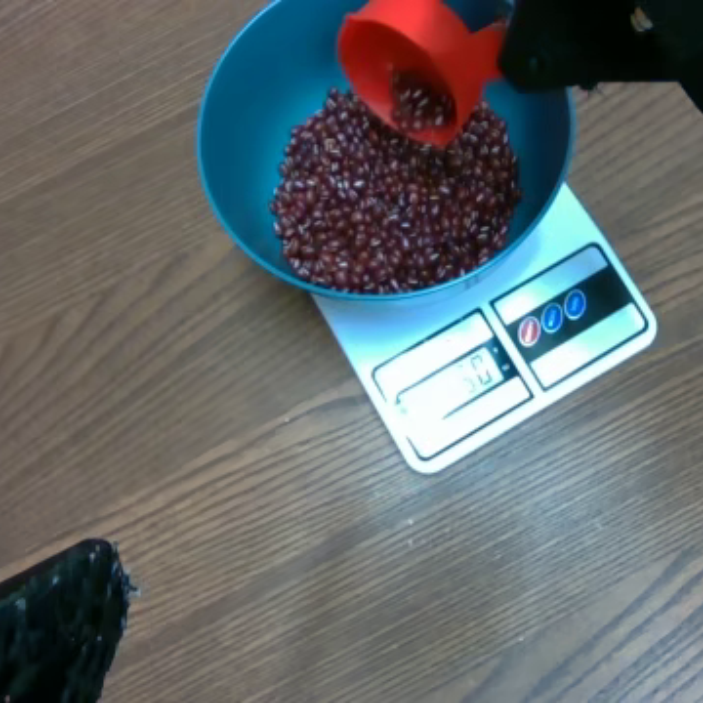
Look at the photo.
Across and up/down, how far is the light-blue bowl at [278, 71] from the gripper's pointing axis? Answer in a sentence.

Go 78 millimetres left and 60 millimetres up.

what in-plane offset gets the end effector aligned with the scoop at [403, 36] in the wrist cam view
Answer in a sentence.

Shift 11 millimetres left and 75 millimetres up.

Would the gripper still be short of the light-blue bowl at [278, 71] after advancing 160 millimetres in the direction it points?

yes

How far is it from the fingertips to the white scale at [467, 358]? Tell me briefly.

Roughly 243 millimetres.

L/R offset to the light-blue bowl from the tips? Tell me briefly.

78 millimetres left, roughly.

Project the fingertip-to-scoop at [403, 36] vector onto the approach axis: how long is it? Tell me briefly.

202 millimetres forward.

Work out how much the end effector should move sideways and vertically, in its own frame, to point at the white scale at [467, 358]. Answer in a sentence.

It's 18 millimetres right and 77 millimetres down in the gripper's frame.

